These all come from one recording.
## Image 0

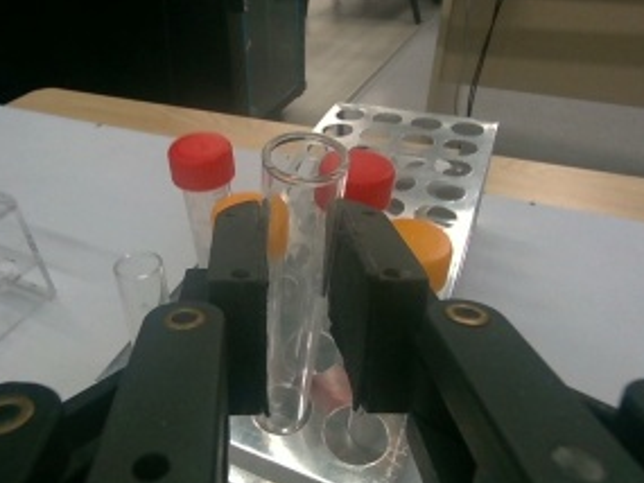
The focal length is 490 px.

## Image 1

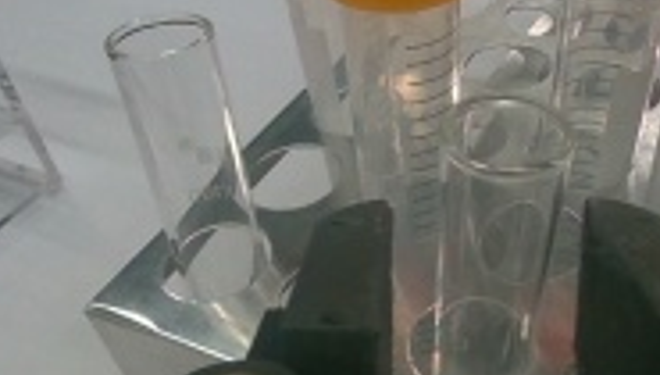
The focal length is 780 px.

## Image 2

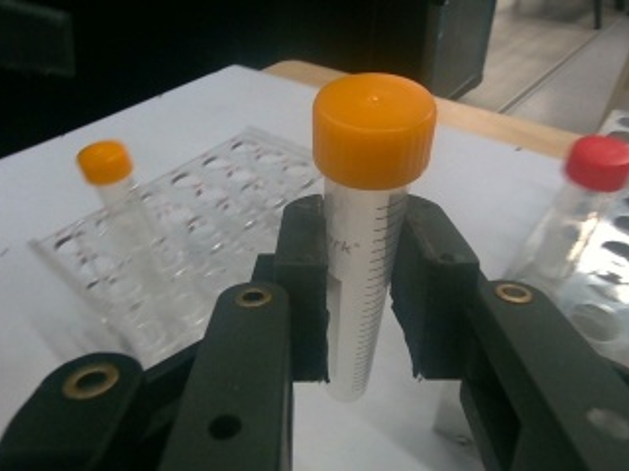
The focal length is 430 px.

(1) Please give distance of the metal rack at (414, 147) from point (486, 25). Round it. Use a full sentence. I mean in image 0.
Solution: The actual distance between the metal rack at (414, 147) and point (486, 25) is close to 4 ft.
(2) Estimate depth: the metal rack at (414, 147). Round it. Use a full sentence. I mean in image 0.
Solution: The camera is separated from the metal rack at (414, 147) by 1 ft.
